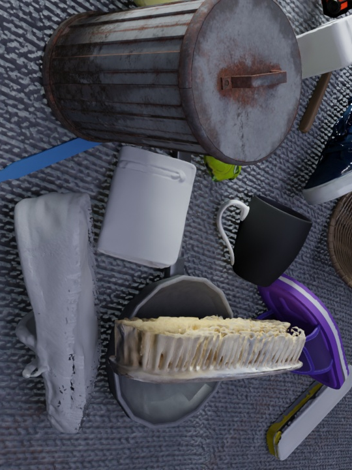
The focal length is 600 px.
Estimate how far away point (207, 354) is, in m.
0.635
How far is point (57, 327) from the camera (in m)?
0.528
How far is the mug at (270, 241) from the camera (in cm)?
75.8
